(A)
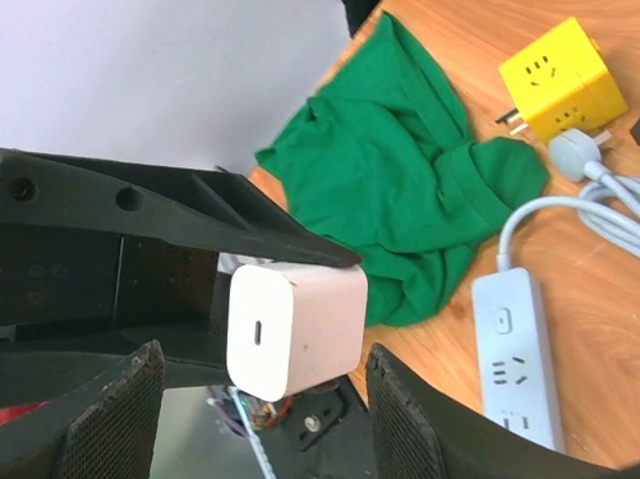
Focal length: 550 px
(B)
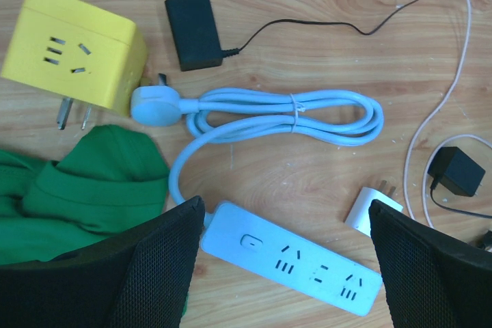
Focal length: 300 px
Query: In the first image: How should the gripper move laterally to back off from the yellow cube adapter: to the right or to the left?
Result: left
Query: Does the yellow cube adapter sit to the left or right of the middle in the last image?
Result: left
